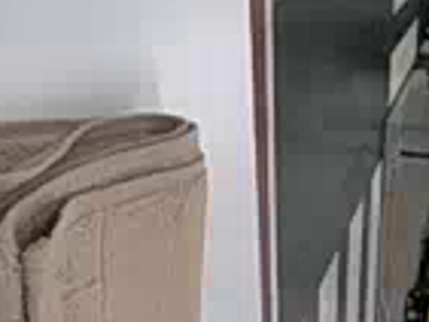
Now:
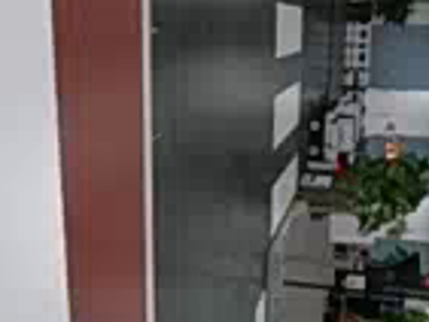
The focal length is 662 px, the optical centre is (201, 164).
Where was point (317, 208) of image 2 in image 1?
out of view
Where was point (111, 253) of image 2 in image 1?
hidden
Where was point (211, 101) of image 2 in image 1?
out of view
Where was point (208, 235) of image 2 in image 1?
[327, 103]
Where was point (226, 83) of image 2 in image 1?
out of view
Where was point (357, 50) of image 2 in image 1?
out of view
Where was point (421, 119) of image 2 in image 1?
out of view
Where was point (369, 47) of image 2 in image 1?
out of view
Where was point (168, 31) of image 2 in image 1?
out of view
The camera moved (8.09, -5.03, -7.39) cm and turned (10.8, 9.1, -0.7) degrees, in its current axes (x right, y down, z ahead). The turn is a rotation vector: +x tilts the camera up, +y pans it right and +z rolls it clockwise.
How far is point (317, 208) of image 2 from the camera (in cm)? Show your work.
Match in image 1: out of view, so can't triangulate
Estimated depth ≈ 882.7 cm
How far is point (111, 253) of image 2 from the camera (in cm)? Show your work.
Match in image 1: hidden, so can't triangulate
Estimated depth ≈ 285.0 cm
